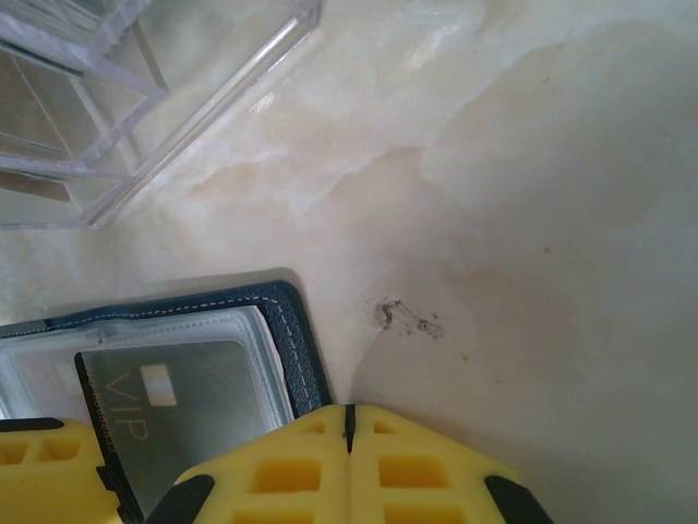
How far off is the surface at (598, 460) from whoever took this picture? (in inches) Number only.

3

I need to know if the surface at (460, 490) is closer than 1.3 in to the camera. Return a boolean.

False

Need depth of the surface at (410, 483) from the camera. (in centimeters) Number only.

7

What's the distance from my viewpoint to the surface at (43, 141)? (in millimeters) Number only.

130

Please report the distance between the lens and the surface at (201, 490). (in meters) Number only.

0.06

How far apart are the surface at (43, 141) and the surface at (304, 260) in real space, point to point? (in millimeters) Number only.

100

